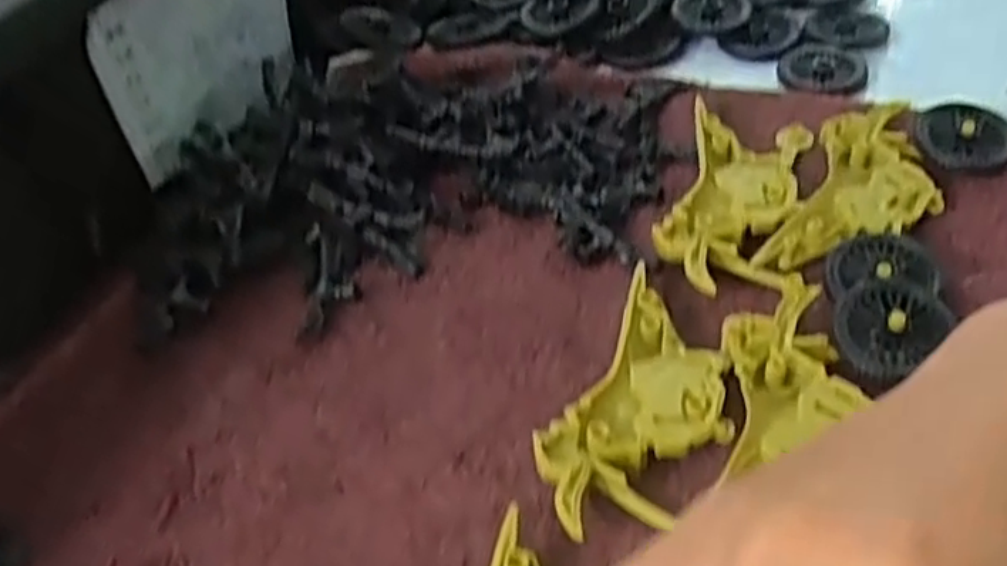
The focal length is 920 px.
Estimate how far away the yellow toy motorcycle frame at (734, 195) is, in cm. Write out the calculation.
Edge pixels: (698, 95), (776, 286)
Physical span ≈ 7.5 cm
Span in pixels = sqrt((776 - 698)^2 + (286 - 95)^2) = 206 px
Depth = focal length * physical span / span in pixels = 920 * 7.5 / 206 = 33.5 cm
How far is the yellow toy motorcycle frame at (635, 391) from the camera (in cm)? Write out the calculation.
Edge pixels: (642, 264), (573, 541)
Physical span ≈ 8.5 cm
Span in pixels = sqrt((642 - 573)^2 + (541 - 264)^2) = 285 px
Depth = focal length * physical span / span in pixels = 920 * 8.5 / 285 = 27.4 cm
